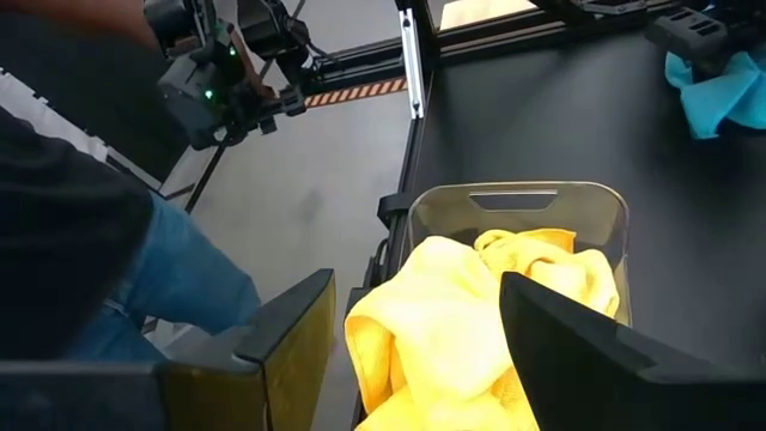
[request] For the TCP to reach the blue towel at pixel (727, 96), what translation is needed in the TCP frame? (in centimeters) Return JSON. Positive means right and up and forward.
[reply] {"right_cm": 30.7, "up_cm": 3.7, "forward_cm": 28.0}
